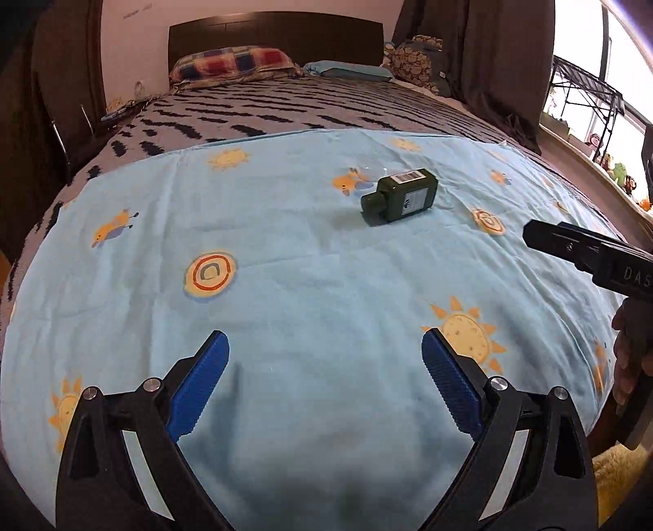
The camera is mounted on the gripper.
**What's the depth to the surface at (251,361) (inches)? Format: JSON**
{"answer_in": 5.2}

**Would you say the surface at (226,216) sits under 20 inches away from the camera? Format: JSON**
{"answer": true}

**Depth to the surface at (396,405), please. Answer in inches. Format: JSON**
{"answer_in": 4.7}

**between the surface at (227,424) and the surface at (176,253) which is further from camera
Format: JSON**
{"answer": "surface at (176,253)"}

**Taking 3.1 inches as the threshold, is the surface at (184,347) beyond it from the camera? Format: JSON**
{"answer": true}

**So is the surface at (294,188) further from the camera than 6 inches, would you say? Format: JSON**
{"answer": true}

